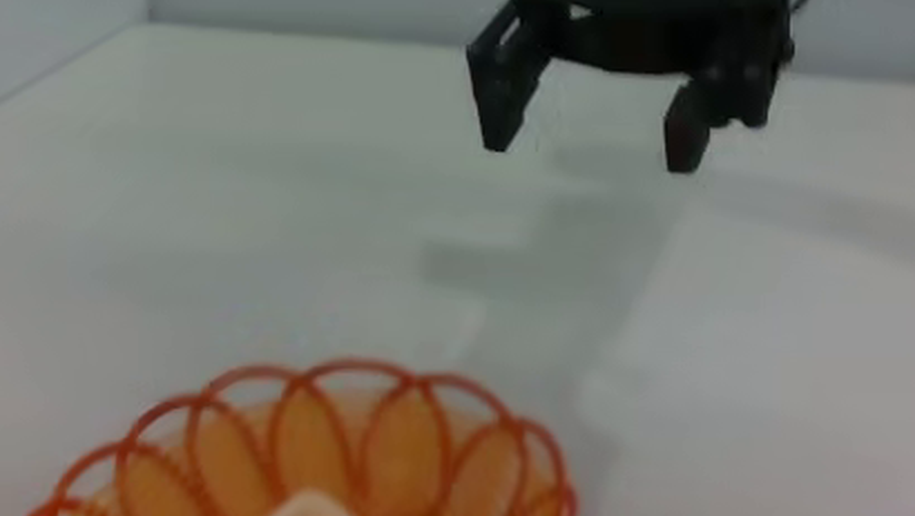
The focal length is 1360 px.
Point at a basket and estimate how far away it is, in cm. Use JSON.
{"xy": [454, 483], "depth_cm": 41.1}
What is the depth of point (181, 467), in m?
0.40
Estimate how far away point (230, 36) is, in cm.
99.6
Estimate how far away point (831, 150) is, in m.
0.79
